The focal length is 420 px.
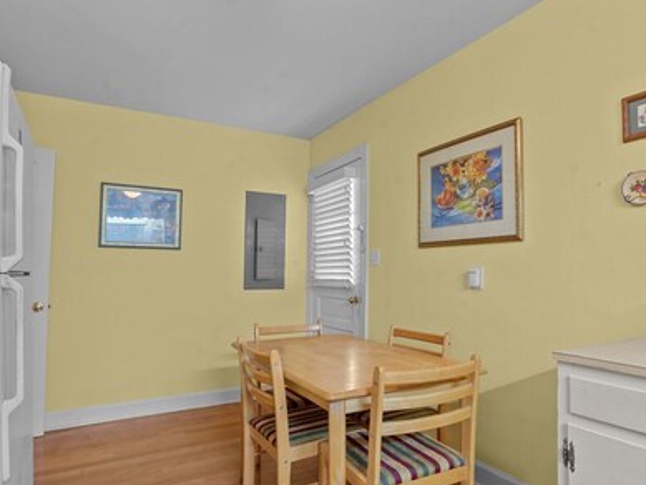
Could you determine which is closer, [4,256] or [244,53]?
[4,256]

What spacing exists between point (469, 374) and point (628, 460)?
0.51m

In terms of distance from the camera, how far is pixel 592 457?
1064 millimetres

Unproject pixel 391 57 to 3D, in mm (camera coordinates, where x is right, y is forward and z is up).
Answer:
(416, 2563, 1079)

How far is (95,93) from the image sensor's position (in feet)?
10.4

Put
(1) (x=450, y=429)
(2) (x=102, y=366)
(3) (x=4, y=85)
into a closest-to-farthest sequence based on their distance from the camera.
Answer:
(3) (x=4, y=85) → (1) (x=450, y=429) → (2) (x=102, y=366)

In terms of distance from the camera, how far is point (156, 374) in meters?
3.39

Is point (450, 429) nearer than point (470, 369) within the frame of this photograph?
No

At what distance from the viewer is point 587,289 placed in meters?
1.71

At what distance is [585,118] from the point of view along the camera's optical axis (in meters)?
1.78

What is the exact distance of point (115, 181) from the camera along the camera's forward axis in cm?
338

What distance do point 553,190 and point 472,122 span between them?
2.16 ft

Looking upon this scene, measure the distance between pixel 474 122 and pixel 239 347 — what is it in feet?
5.65

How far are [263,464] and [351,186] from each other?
207cm

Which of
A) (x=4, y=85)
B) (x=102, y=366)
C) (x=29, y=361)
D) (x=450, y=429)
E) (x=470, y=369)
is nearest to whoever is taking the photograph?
(x=4, y=85)

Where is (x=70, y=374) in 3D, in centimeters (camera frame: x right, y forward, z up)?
(-186, 312, -100)

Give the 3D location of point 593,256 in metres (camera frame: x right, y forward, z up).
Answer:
(1.14, 1.70, -0.07)

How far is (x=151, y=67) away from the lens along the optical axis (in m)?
2.76

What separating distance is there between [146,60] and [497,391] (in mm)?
2759

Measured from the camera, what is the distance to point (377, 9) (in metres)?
2.12

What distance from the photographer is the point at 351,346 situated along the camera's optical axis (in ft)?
7.33

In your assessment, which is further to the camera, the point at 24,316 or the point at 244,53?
the point at 244,53

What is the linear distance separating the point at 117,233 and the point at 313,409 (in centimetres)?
228
